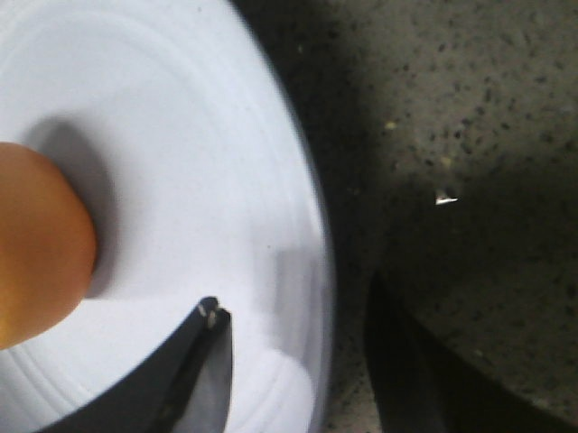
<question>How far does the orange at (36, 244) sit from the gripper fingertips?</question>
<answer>roughly 3.5 inches</answer>
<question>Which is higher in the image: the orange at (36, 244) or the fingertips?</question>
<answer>the orange at (36, 244)</answer>
